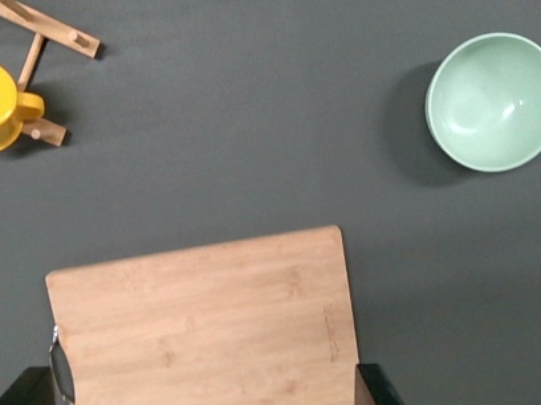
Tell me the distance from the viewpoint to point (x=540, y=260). 60.0 cm
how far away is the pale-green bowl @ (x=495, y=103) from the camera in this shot 56.0 cm
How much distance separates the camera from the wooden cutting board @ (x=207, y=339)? 57.5 cm
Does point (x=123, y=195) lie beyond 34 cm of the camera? yes
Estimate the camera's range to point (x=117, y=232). 56.4 cm
